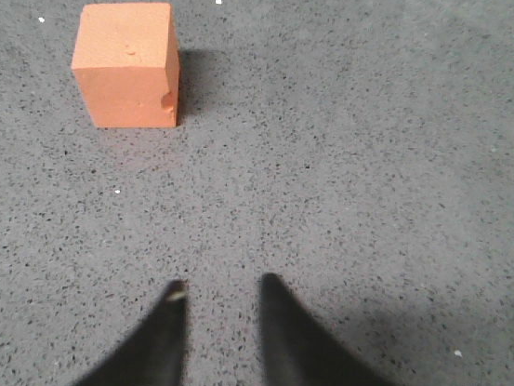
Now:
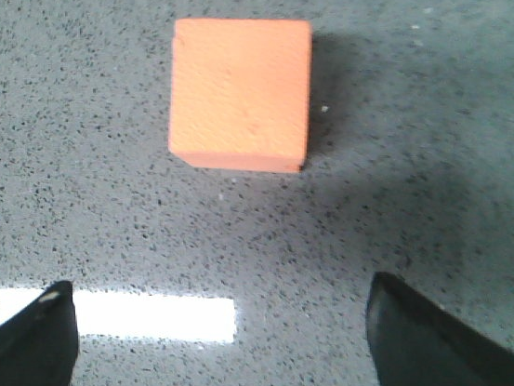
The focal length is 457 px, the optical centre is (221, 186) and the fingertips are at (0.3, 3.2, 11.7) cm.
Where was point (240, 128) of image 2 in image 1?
[122, 54]
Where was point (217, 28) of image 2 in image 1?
[111, 7]
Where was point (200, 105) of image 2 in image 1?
[95, 44]
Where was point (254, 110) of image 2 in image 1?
[132, 44]
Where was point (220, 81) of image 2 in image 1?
[110, 32]
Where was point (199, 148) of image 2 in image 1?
[92, 65]
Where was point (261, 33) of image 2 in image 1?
[139, 8]
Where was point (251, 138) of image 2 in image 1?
[129, 58]
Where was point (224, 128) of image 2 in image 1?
[111, 54]
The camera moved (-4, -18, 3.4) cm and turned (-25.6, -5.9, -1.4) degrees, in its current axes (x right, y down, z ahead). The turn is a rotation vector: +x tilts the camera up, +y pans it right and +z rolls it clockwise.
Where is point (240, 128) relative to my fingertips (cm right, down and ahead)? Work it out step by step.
In image 1: (122, 54)
Lens distortion: small
With the camera's turn undone = (122, 54) rotated by (25.6, 5.9, 1.4) degrees = (157, -218)
Disparity in y = -218 − 128 = -346 px
Pixels from centre = -218 − 186 = -404 px
Depth = (focal length × move down − pixels from centre × move ahead) ÷ disparity = (457 × (-18) − (-404) × 3.4) ÷ (-346) = (-8226 − (-1373.6)) ÷ (-346) = -6852.4 ÷ (-346) = 19.8 cm
Right of the camera = (x − centre x) × depth ÷ focal length = (240 − 221) × 19.8 ÷ 457 = 0.8 cm
Down from the camera = (y − centre y) × depth ÷ focal length = (128 − 186) × 19.8 ÷ 457 = -2.5 cm
From the fingertips = (right, down, depth) − fingertips = (0.8, -2.5, 19.8) − (0.3, 3.2, 11.7) = (0.5, -5.7, 8.1) cm
Between the fingers? no
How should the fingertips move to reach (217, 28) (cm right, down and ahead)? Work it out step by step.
In image 1: (111, 7)
Lens distortion: small
With the camera's turn undone = (111, 7) rotated by (25.6, 5.9, 1.4) degrees = (139, -298)
Disparity in y = -298 − 28 = -326 px
Pixels from centre = -298 − 186 = -484 px
Depth = (focal length × move down − pixels from centre × move ahead) ÷ disparity = (457 × (-18) − (-484) × 3.4) ÷ (-326) = (-8226 − (-1645.6)) ÷ (-326) = -6580.4 ÷ (-326) = 20.2 cm
Right of the camera = (x − centre x) × depth ÷ focal length = (217 − 221) × 20.2 ÷ 457 = -0.2 cm
Down from the camera = (y − centre y) × depth ÷ focal length = (28 − 186) × 20.2 ÷ 457 = -7.0 cm
From the fingertips = (right, down, depth) − fingertips = (-0.2, -7.0, 20.2) − (0.3, 3.2, 11.7) = (-0.5, -10.2, 8.5) cm
Between the fingers? no
